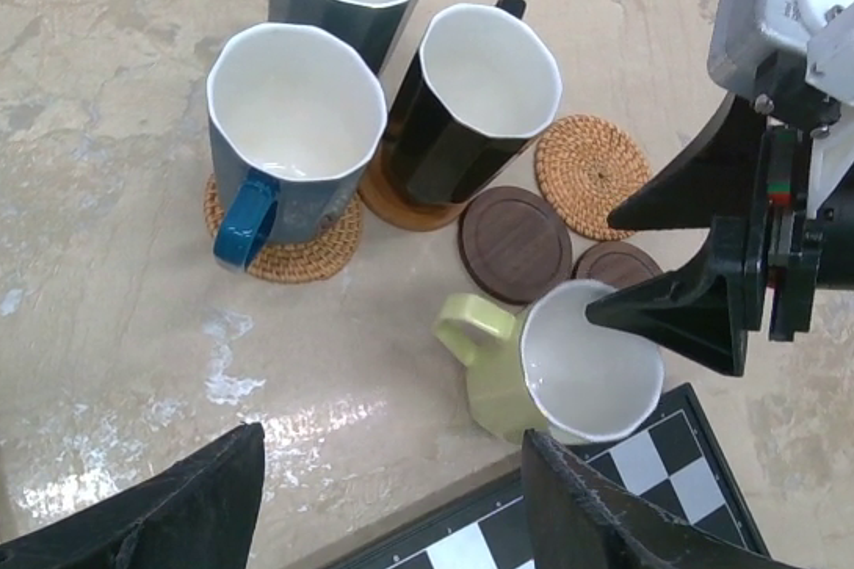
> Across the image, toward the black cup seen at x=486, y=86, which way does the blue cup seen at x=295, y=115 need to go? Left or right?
right
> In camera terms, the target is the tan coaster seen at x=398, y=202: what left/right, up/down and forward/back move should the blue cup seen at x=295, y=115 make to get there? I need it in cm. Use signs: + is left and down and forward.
(-4.6, 1.8, 11.4)
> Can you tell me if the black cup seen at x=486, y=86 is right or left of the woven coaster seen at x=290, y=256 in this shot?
right
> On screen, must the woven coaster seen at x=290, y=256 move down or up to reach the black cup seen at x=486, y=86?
up
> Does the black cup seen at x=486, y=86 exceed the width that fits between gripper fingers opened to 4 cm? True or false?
true
